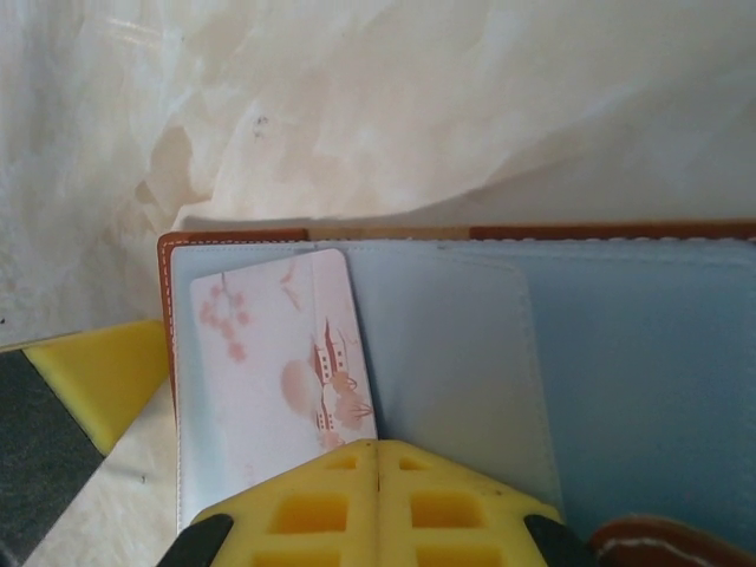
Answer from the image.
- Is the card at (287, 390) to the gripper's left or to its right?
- left
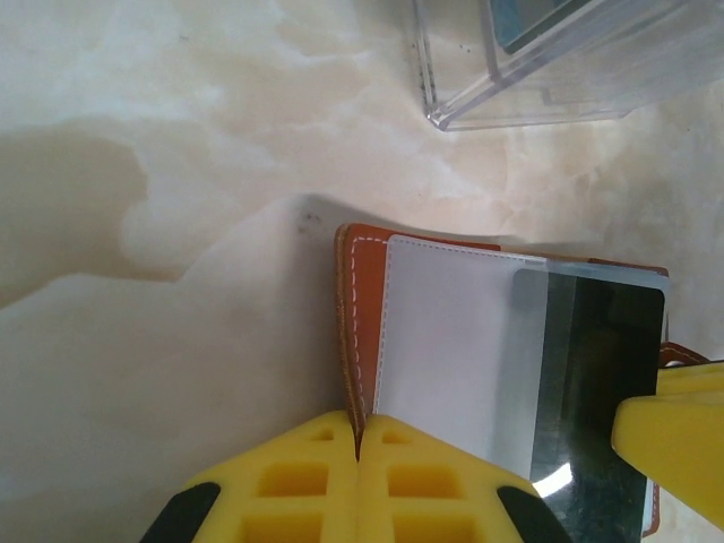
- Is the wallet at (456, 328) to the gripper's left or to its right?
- right
